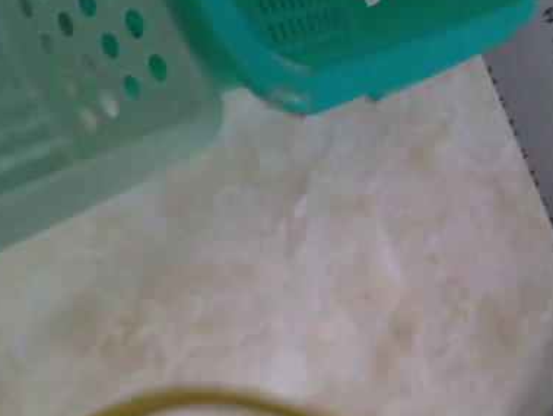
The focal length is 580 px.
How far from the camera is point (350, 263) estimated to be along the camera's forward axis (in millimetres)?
333

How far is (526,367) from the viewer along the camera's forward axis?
1.471 ft

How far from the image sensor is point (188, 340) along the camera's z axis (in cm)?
24.8

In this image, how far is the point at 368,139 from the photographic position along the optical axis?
37.4 centimetres

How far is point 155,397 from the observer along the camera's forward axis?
23.0cm

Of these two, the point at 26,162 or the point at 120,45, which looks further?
the point at 26,162

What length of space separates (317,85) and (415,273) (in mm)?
224

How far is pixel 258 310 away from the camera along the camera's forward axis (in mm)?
279

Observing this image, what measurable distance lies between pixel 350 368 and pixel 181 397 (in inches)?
4.34

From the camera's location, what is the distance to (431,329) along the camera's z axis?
1.223ft

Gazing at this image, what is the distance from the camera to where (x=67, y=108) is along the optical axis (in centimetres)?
22.3

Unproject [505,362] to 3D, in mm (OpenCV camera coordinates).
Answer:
(178, 119, 428)

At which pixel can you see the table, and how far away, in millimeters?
(350, 250), 336 millimeters

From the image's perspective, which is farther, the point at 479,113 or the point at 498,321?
the point at 479,113

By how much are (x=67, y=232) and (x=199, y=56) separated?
92 millimetres

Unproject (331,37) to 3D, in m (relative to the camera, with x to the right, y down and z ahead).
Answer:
(0.034, -0.104, 0.364)

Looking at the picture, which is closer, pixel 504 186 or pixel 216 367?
pixel 216 367

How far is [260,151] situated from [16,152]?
0.124 meters
